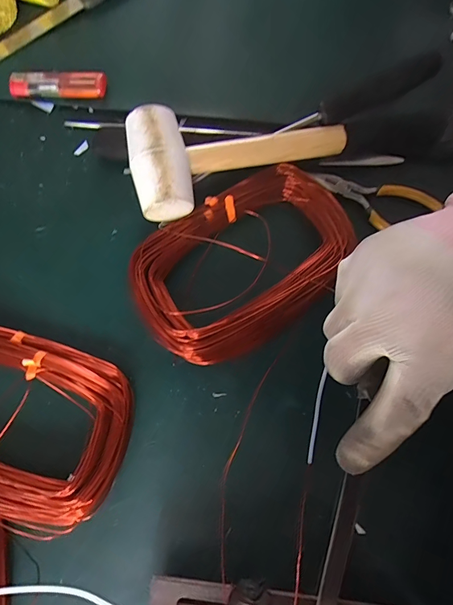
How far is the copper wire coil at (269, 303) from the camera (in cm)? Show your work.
Edge pixels: (148, 327), (339, 204)
Real span ~ 18.2 cm
Apparent span = sqrt((339 - 148)**2 + (327 - 204)**2) = 227 px
Focal length ~ 380 px
Depth = focal length * real span / apparent span = 380 * 18.2 / 227 = 30.5 cm
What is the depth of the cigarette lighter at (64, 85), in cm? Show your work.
Edge pixels: (8, 85), (107, 85)
Real span ~ 9.2 cm
Apparent span = 107 - 8 = 99 px
Depth = focal length * real span / apparent span = 380 * 9.2 / 99 = 35.3 cm
